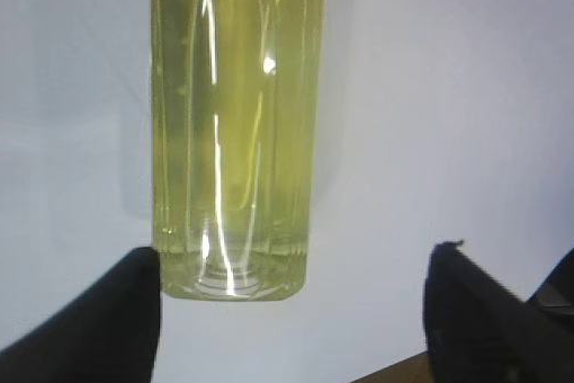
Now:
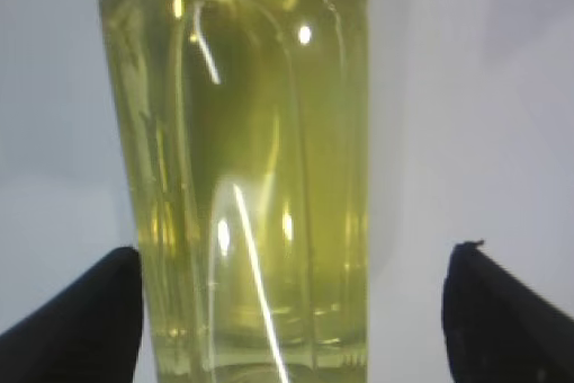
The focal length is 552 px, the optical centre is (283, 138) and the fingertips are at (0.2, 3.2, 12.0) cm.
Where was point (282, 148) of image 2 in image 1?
[260, 88]
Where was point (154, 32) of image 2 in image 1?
out of view
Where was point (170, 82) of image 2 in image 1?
[189, 18]
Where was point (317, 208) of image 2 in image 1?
[281, 138]
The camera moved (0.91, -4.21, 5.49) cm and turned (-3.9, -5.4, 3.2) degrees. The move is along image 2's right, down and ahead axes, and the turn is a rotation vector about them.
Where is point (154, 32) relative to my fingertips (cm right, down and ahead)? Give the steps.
Same point in image 1: out of view, so can't triangulate
Depth by eye ~ 15.7 cm
Right of the camera = (x - centre x) * depth / focal length = (154 - 283) * 15.7 / 552 = -3.7 cm
Down from the camera = (y - centre y) * depth / focal length = (32 - 138) * 15.7 / 552 = -3.0 cm
From the fingertips = (right, down, depth) - fingertips = (-3.7, -3.0, 15.7) - (0.2, 3.2, 12.0) = (-3.9, -6.2, 3.7) cm
Between the fingers? no
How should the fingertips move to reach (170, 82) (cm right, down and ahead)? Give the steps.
Same point in image 1: (189, 18)
Lens distortion: small
With the camera's turn undone = (189, 18) rotated by (3.9, 5.4, -3.2) degrees = (233, -16)
Shift in y = -16 - 82 = -98 px
Pixels from centre = -16 - 138 = -154 px
Depth = (focal length * move down - pixels from centre * move ahead) / shift = (552 * (-4.21) - (-154) * 5.49) / (-98) = (-2323.92 - (-845.46)) / (-98) = -1478.46 / (-98) = 15.1 cm
Right of the camera = (x - centre x) * depth / focal length = (170 - 283) * 15.1 / 552 = -3.1 cm
Down from the camera = (y - centre y) * depth / focal length = (82 - 138) * 15.1 / 552 = -1.5 cm
From the fingertips = (right, down, depth) - fingertips = (-3.1, -1.5, 15.1) - (0.2, 3.2, 12.0) = (-3.3, -4.7, 3.1) cm
Between the fingers? no
